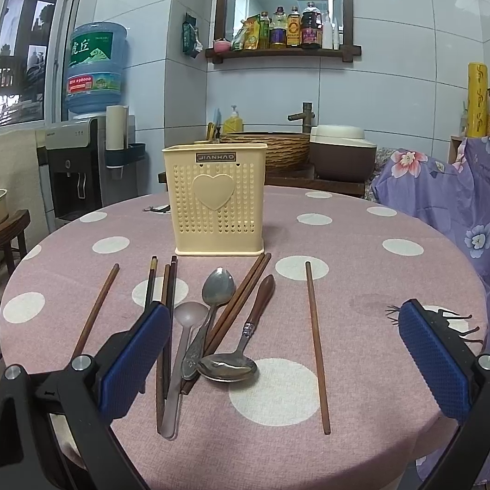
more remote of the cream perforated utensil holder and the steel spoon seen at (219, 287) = The cream perforated utensil holder
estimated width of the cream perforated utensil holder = 13.1 cm
